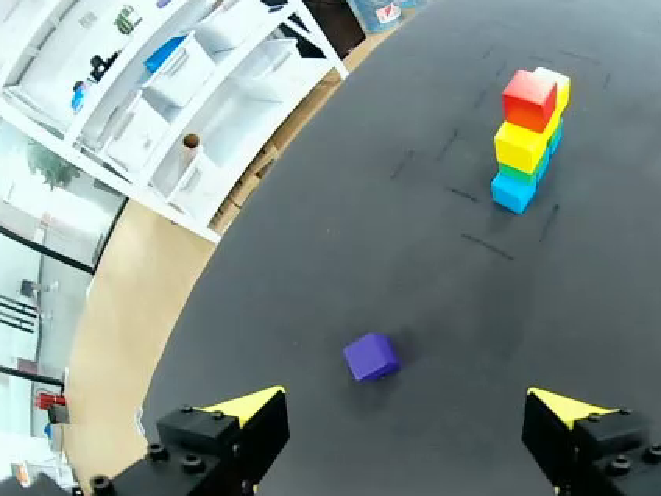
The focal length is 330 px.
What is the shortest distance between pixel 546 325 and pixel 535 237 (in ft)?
0.254

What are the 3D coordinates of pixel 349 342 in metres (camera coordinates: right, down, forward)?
(0.016, 0.087, 0.295)

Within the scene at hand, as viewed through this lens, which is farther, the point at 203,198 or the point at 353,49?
the point at 353,49

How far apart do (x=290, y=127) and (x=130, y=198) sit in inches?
80.13

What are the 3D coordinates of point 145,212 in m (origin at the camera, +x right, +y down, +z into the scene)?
(-1.540, -0.307, 2.390)

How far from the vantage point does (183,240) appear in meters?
1.886

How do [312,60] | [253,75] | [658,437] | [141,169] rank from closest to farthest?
[658,437] → [141,169] → [253,75] → [312,60]

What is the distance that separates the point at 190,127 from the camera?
1753mm

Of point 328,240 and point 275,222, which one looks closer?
point 328,240

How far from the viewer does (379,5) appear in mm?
1589

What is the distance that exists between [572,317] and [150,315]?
2.160m

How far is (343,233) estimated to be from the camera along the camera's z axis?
1.129 feet

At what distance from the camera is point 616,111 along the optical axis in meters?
0.232

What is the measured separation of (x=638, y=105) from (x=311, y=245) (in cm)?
41.5

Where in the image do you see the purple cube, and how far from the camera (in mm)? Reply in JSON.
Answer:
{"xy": [370, 354], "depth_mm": 249}

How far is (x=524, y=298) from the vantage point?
22.9cm

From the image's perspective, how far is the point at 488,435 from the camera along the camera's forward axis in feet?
0.667

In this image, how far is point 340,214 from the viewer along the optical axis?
1.166ft
